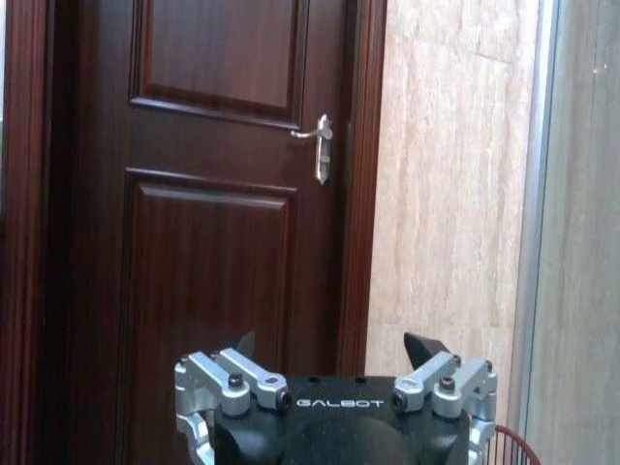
**Distance, the point at 282,131 to the point at 502,278 in cm? Reply in plain English.**
Somewhere around 71.8 cm.

**What's the distance to the point at 282,131 from the camera position in cm? Reply in plain English.**
About 88.0 cm from the camera.

**distance camera the point at 147,107
Report lengths in cm. Reply in plain English.**
I'd estimate 80.2 cm.

**What's the depth to the point at 396,158 in cm? Reply in plain English.**
Estimated at 84.9 cm.

**What's the depth to the point at 600,350 in cm? Reply in plain English.**
Its depth is about 98.7 cm.

